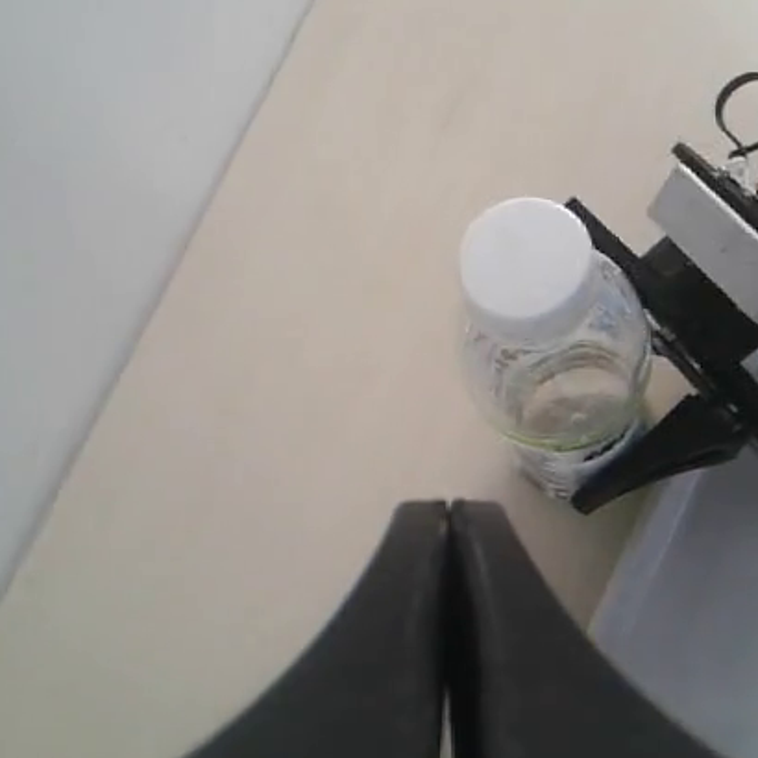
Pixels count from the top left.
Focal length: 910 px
Horizontal side of the fingertips where the bottle appears: right
Vertical direction in the photo, the bottle to the cap at (525, 270): up.
To avoid the cap at (525, 270), the gripper should sidestep left.
